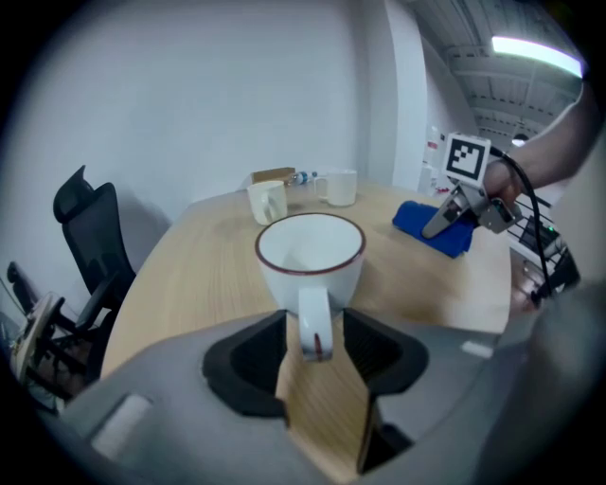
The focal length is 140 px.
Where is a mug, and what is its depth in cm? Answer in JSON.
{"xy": [268, 196], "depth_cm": 27.8}
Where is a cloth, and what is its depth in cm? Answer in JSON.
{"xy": [413, 214], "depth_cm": 24.0}
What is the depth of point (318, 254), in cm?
13.9
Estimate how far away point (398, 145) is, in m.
0.790
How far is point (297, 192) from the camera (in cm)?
56.9
